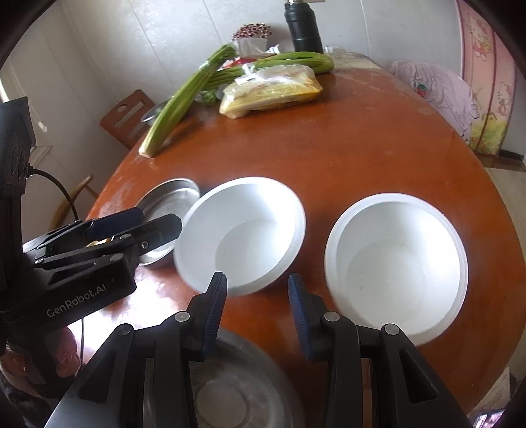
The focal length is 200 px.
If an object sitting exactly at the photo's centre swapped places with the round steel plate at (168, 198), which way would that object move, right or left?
Left
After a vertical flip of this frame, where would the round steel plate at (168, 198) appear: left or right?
Left
